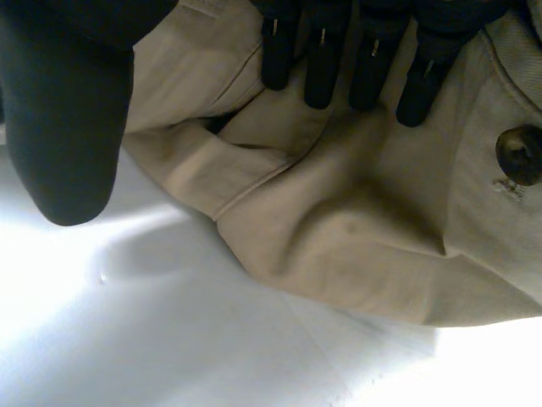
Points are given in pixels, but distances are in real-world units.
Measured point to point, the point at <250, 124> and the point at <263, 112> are 9 mm apart.
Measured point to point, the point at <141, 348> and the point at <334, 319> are 103 mm apart.
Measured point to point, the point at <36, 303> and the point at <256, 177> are 108 mm apart.
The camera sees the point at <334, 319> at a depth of 188 mm.
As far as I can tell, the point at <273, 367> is 161 mm from the camera.
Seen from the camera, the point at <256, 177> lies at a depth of 159 mm.
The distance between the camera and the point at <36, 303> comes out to 139 mm.
